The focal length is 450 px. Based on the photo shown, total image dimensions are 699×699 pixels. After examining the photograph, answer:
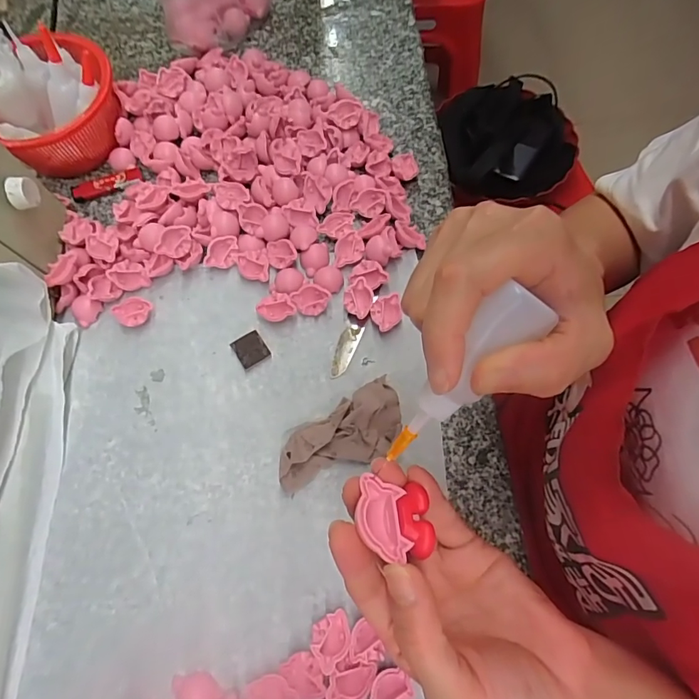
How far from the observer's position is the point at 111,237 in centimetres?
43.4

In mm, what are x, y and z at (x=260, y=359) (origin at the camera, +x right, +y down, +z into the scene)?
(-81, 9, 408)

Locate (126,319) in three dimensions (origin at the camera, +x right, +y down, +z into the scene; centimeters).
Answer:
(-20.7, -2.8, 41.7)

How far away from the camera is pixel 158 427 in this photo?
0.392m

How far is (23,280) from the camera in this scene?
37.0 centimetres

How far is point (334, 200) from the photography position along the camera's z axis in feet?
1.495

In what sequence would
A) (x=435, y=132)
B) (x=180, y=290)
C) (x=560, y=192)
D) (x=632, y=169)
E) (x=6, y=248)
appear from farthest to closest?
(x=560, y=192) > (x=435, y=132) > (x=180, y=290) > (x=6, y=248) > (x=632, y=169)

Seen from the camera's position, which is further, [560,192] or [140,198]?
[560,192]

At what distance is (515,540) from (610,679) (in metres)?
0.160

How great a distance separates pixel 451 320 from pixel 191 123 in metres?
0.462

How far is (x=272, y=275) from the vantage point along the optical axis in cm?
44.2

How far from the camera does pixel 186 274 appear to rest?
1.461 ft

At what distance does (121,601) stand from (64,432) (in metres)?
0.149

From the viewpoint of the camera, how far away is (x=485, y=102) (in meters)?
0.742

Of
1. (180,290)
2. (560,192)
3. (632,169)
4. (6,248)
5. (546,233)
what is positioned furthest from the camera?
(560,192)

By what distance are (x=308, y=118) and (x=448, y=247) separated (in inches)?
14.73

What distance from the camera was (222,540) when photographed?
0.357 meters

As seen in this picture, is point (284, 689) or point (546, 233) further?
point (284, 689)

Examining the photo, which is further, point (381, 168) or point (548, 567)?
point (381, 168)

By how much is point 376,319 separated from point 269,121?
0.247 metres

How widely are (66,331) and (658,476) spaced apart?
0.452 metres

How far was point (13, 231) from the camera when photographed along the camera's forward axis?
1.250 ft

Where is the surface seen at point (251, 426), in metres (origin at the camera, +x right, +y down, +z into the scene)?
(-0.085, 0.067, 0.390)
